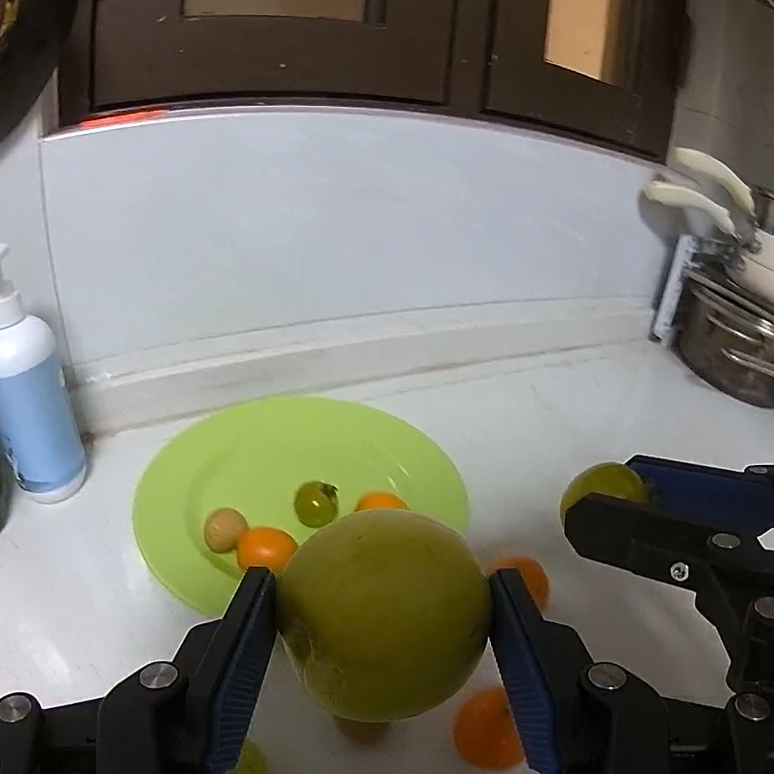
In standard image pixel coordinates, would the check x(the large yellow-green round fruit seen at (385, 598)) < x(the green fruit seen at (612, 478)) pass? Answer: yes
After rotating the frame by 180°, which direction from the green fruit seen at (612, 478), left or right, would you look to find the large yellow-green round fruit seen at (385, 598)? Answer: right
